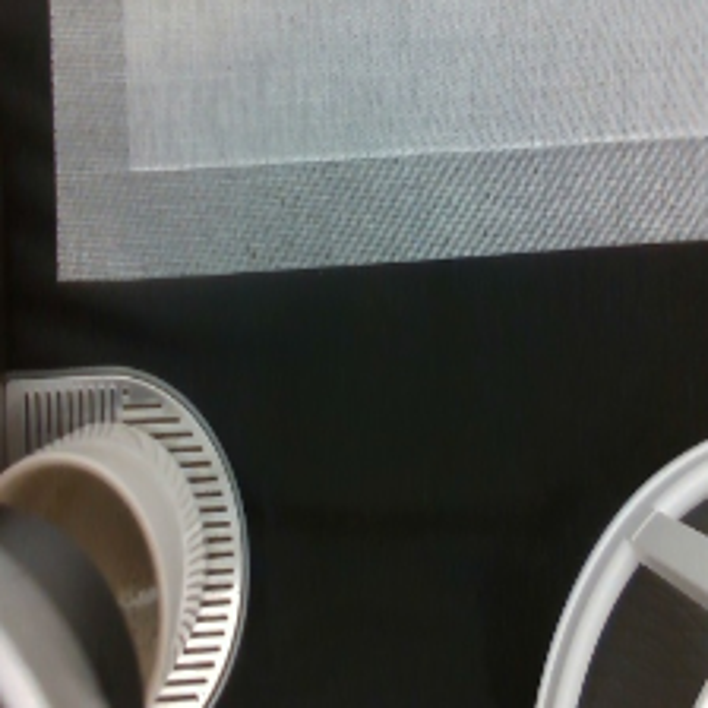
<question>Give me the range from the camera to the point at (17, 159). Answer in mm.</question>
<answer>443</answer>
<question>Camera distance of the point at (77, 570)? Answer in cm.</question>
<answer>23.9</answer>
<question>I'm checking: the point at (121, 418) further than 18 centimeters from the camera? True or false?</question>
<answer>True</answer>
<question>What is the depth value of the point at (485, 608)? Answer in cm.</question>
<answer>46.0</answer>
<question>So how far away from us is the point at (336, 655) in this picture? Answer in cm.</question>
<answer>45.5</answer>
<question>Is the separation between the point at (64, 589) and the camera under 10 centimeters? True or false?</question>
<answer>False</answer>
